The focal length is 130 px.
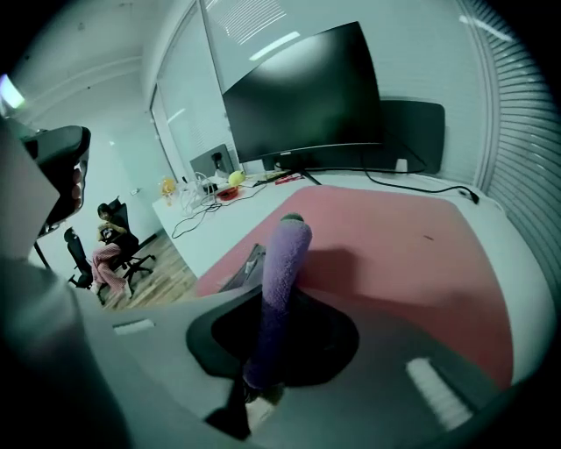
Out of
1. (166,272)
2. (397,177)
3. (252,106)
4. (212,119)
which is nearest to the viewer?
(397,177)

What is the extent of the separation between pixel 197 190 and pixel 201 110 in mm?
859

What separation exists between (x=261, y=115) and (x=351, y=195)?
460 millimetres

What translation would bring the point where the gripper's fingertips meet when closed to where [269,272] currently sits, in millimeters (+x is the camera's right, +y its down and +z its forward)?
(0, -17, -15)

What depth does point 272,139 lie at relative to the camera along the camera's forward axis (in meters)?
0.484

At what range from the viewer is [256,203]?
1.403 feet

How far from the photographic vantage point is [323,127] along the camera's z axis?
0.350m

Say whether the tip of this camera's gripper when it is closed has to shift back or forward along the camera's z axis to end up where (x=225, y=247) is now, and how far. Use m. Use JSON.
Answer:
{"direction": "forward", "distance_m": 0.165}

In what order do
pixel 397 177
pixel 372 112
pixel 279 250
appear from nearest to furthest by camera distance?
pixel 279 250 → pixel 372 112 → pixel 397 177

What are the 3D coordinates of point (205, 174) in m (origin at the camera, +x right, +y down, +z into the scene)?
(-0.767, -0.502, 1.241)

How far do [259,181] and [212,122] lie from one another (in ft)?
2.474

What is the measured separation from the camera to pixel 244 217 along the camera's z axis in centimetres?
37.0

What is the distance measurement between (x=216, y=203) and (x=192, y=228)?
0.533ft

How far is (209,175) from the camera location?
121.2 centimetres

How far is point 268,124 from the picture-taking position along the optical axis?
0.455m

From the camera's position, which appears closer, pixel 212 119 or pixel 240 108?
pixel 240 108

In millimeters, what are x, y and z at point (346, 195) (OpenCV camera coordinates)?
(180, -70, 329)

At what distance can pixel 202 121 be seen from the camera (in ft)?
2.861

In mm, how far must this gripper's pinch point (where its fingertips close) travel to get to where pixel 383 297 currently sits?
133

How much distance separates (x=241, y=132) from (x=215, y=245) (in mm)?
556

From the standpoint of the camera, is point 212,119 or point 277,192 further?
point 212,119

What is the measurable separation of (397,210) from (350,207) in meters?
0.106

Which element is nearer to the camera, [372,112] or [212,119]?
[372,112]

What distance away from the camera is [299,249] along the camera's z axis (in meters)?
0.095

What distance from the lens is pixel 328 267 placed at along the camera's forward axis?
17.6 cm

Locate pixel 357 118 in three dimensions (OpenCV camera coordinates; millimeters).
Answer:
(214, -284, 279)

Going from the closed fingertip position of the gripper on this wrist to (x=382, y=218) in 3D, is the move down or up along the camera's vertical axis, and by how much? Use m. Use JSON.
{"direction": "up", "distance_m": 0.060}
